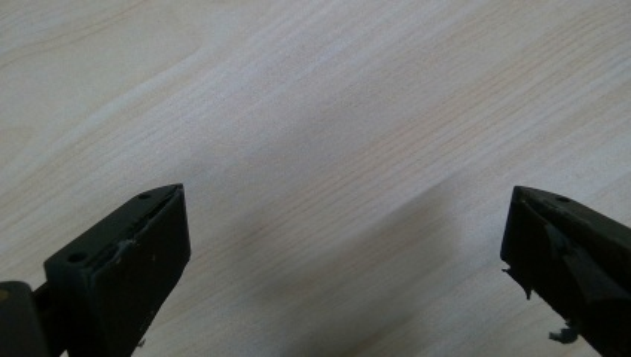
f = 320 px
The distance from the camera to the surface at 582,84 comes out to 0.123 m.
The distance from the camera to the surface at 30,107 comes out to 0.129 m.
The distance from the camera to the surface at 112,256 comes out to 0.059 m.
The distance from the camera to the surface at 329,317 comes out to 0.118 m.
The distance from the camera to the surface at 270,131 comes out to 0.125 m.
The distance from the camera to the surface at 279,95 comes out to 0.127 m.
